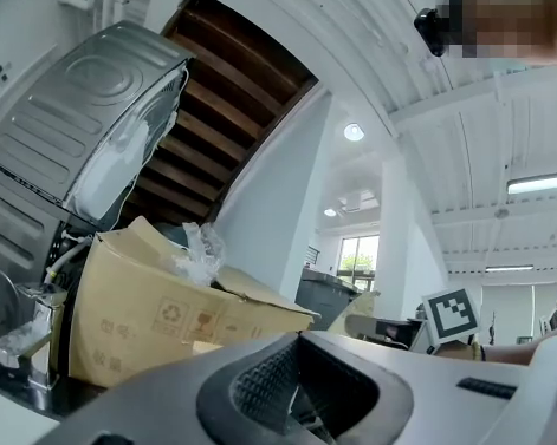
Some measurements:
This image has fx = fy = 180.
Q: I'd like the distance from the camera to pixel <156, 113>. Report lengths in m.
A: 0.72
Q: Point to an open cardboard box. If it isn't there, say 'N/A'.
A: <156, 314>
